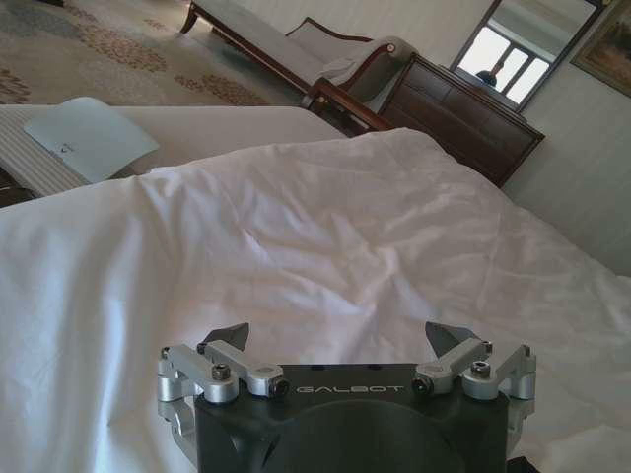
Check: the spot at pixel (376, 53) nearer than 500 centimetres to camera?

yep

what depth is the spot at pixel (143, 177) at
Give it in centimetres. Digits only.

42.9

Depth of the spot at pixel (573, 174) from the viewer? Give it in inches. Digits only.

123.3

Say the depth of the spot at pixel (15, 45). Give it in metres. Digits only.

1.794

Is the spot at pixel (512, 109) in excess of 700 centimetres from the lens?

nope

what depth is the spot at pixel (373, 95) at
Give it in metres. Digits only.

3.270

